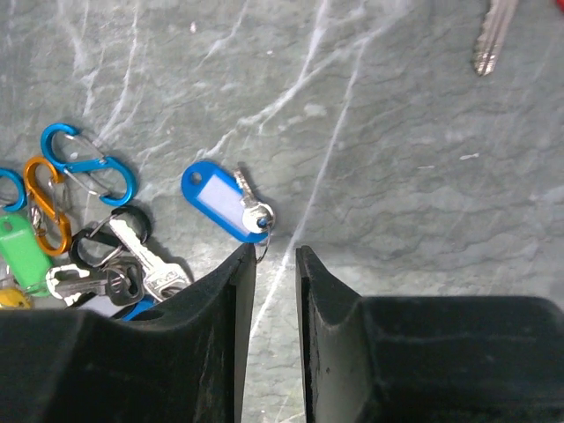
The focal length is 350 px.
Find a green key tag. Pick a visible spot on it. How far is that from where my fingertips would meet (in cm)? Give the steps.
Where the fingertips would meet: at (281, 248), depth ~ 14.9 cm
Green key tag: at (26, 259), depth ~ 18.6 cm
Forward = object depth - fingertip depth = 18.6 - 14.9 = 3.7 cm
Right of the fingertips ~ -13.9 cm
Down from the fingertips ~ 1.1 cm
Distance = sqrt(forward**2 + right**2 + down**2) = sqrt(3.7**2 + (-13.9)**2 + 1.1**2) = 14.4 cm
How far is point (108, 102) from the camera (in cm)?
16.1
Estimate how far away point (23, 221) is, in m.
0.18
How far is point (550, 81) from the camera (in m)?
0.13
